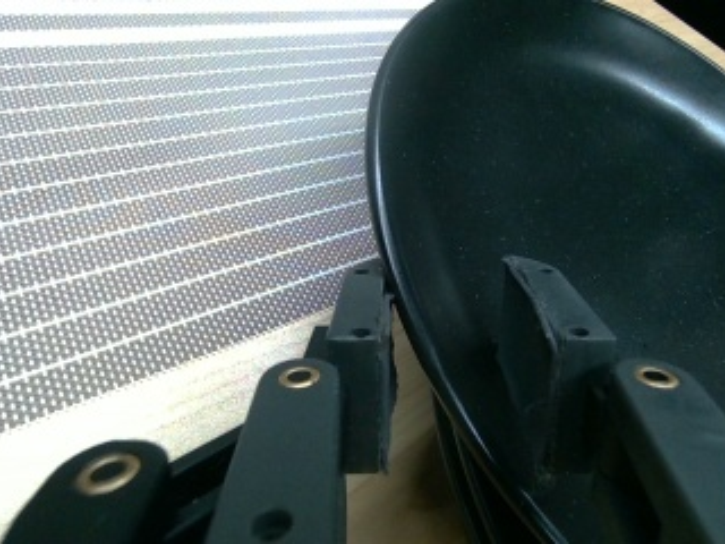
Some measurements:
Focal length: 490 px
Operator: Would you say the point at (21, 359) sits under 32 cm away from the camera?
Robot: Yep
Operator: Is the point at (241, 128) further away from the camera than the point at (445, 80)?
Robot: Yep
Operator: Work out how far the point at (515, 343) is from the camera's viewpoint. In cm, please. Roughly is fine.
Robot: Maybe 9 cm.
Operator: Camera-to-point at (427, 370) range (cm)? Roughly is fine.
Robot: About 9 cm.
